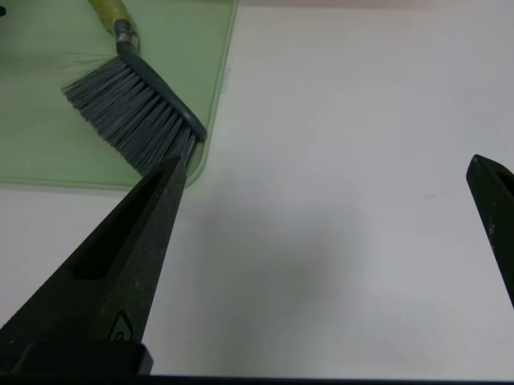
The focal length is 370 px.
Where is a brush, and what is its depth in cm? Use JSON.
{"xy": [122, 97], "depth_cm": 30.5}
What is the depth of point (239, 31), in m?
0.39
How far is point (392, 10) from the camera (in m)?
0.39
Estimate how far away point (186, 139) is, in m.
0.30
